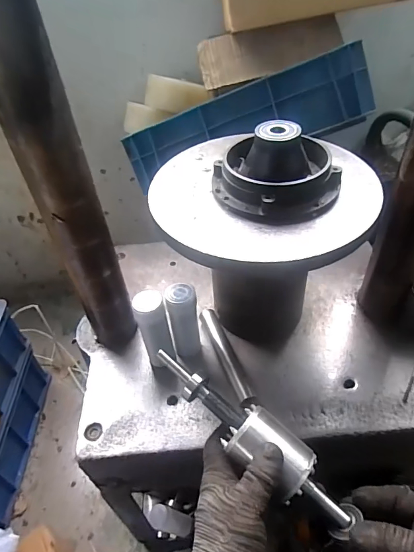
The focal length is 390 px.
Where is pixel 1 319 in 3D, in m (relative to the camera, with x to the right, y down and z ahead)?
(-0.437, 0.092, 0.828)

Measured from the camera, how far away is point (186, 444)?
0.45 meters

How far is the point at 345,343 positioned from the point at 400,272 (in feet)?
0.39

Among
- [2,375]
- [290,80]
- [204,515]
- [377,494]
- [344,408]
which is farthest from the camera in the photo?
[2,375]

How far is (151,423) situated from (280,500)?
18.8 cm

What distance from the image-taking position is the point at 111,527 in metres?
0.77

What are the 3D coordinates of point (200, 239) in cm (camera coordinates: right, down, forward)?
(-0.7, -3.7, 39.8)

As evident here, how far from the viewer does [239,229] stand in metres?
0.41

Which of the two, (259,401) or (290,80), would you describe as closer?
(259,401)

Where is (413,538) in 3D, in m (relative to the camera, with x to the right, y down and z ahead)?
(0.160, 0.204, 0.302)

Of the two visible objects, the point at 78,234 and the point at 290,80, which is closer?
the point at 78,234

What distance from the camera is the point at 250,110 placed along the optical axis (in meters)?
0.66

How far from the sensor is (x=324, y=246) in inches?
15.03

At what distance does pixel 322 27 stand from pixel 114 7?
1.496 feet

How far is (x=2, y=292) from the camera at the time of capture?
1.27 meters

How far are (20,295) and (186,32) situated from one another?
92.7cm

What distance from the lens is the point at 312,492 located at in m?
0.36

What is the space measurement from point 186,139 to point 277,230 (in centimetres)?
36.1

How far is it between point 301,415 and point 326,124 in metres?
0.47

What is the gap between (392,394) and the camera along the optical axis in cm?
48.0

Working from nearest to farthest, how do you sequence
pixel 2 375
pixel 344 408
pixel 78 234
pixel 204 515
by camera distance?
pixel 204 515, pixel 78 234, pixel 344 408, pixel 2 375

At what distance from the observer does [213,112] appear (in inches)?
26.22

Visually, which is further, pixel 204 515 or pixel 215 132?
pixel 215 132
